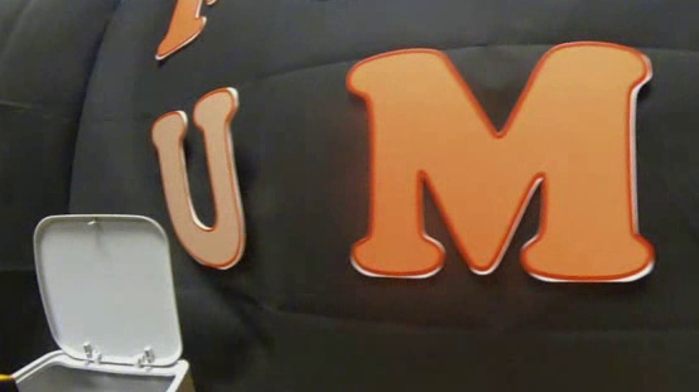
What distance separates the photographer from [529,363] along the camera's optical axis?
1.378 feet

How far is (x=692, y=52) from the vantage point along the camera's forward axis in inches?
13.08

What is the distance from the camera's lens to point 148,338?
1.385ft

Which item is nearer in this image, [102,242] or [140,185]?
[102,242]

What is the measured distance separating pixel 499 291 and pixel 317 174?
29.4 centimetres

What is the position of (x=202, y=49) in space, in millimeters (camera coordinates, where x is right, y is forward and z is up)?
(-288, 677, 308)

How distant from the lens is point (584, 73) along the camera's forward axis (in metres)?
0.391

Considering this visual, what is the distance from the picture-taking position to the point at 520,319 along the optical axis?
1.398 feet

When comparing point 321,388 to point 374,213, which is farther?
point 321,388

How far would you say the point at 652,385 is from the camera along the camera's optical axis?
345mm

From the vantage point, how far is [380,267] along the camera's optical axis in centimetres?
50.4

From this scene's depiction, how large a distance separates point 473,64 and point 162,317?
1.662 ft

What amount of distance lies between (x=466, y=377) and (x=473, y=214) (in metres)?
0.244

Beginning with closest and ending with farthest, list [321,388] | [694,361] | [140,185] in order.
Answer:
[694,361], [321,388], [140,185]

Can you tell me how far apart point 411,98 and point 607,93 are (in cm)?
23.6

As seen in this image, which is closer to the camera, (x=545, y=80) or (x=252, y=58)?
(x=545, y=80)

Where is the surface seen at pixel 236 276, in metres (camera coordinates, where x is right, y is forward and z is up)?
(-0.185, 0.616, -0.139)

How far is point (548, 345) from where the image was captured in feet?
1.345

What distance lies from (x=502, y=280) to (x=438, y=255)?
0.085 metres

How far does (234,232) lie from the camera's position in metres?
0.602

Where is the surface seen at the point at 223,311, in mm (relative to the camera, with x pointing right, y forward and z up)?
(-220, 634, -211)

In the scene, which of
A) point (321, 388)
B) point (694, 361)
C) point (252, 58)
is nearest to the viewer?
point (694, 361)

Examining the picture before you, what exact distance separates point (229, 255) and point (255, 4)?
0.480 m
